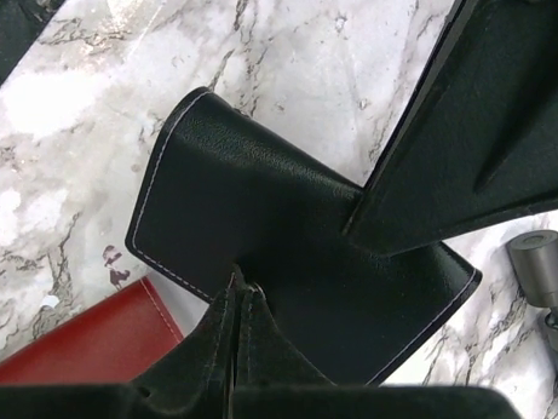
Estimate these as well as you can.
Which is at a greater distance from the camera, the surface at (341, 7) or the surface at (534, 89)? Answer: the surface at (341, 7)
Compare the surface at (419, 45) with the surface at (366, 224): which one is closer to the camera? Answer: the surface at (366, 224)
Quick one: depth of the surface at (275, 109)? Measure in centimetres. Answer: 25.5 cm
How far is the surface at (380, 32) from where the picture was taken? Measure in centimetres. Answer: 27.3 cm
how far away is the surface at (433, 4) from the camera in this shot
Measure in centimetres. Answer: 28.2 cm
